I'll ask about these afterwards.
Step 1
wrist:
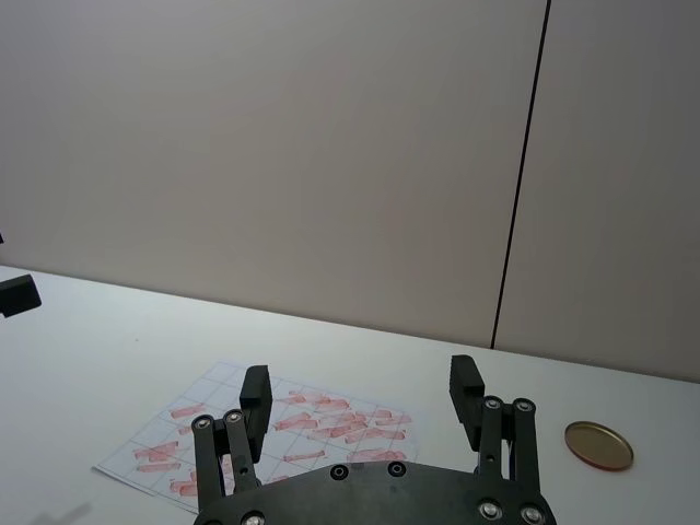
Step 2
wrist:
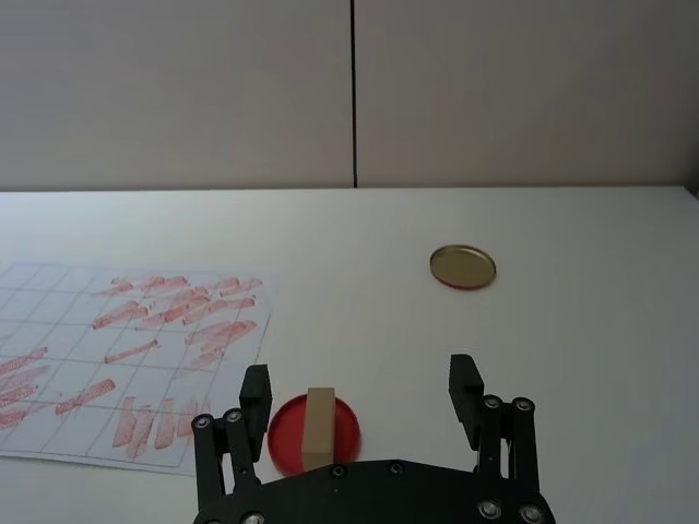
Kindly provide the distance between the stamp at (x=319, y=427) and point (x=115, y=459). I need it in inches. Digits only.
5.8
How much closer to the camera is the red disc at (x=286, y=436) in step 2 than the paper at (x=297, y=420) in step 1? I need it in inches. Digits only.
7.5
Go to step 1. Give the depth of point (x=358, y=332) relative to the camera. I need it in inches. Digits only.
25.9
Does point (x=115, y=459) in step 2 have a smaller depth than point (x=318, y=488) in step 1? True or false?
false
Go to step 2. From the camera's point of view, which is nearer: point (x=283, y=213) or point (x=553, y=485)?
point (x=553, y=485)
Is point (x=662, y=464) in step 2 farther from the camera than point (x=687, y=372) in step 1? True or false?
false
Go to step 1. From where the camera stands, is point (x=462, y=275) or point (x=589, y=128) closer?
point (x=589, y=128)
